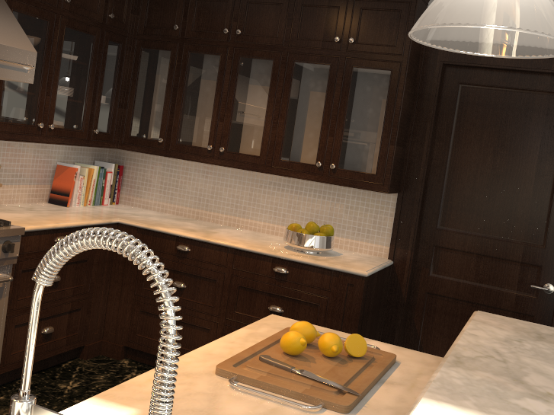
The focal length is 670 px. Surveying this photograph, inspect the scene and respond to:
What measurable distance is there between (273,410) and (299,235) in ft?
7.87

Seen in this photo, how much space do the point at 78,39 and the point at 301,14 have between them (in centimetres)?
142

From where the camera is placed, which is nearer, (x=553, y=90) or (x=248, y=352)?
(x=248, y=352)

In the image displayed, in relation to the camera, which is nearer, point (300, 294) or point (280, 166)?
point (300, 294)

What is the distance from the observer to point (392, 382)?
199cm

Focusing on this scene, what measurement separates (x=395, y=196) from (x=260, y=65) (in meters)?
1.22

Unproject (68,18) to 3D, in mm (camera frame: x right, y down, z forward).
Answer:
(-1283, -1165, 4081)

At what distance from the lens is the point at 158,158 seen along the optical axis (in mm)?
4984

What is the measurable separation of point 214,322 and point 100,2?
2187 mm

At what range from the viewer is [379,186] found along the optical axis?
4042 millimetres

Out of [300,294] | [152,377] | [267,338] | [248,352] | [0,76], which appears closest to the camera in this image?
[152,377]

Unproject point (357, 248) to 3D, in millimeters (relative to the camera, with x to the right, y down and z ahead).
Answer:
(522, 266, 4418)

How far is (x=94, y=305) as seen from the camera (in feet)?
14.2

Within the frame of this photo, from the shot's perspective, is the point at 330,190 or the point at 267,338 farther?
the point at 330,190

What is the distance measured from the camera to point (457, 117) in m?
4.23

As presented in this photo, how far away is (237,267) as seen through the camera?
409 cm

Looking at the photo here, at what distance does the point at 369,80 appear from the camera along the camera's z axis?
13.3ft

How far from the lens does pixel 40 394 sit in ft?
12.3

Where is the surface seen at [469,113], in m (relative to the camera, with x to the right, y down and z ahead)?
(1.21, -0.59, 4.20)

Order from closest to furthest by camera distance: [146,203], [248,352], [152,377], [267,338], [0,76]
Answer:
[152,377] → [248,352] → [267,338] → [0,76] → [146,203]

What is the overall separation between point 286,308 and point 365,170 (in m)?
0.95

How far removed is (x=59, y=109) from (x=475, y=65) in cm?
259

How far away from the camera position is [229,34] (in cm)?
439
